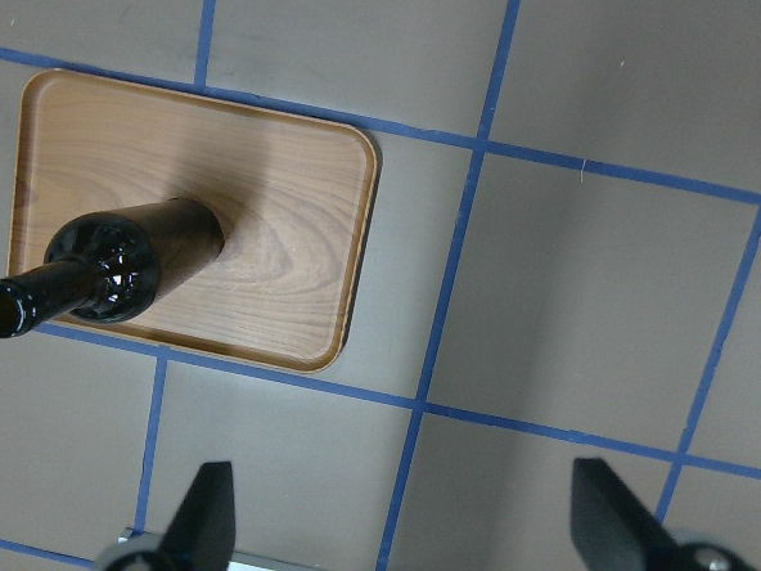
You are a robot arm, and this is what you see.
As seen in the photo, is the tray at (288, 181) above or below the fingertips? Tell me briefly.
The tray at (288, 181) appears above the fingertips in the photo.

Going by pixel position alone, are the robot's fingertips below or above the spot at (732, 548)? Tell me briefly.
The robot's fingertips appear above the spot at (732, 548) in the picture.

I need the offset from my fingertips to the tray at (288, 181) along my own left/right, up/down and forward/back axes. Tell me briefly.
Go 6.8 cm left, 9.1 cm up and 36.2 cm forward.

